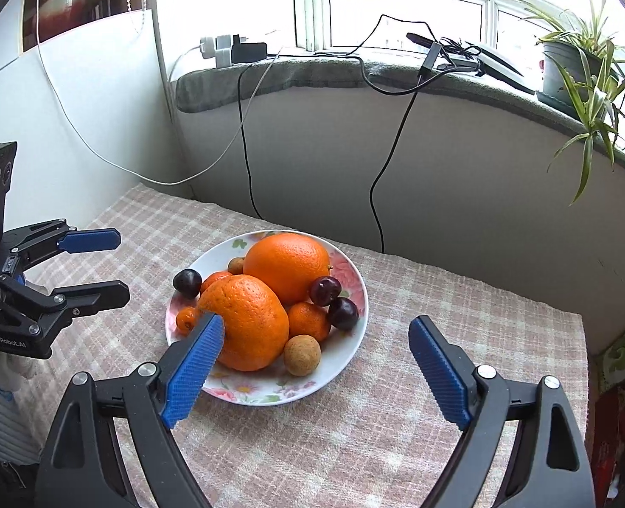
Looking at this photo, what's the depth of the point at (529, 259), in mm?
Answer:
310 mm.
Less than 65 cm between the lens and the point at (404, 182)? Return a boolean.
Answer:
True
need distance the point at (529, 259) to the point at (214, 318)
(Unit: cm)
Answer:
43.9 cm.
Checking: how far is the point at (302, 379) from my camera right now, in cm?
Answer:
17.3 cm.
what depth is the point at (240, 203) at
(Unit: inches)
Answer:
20.8 in.
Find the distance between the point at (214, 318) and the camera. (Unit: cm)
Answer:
10.6 cm.
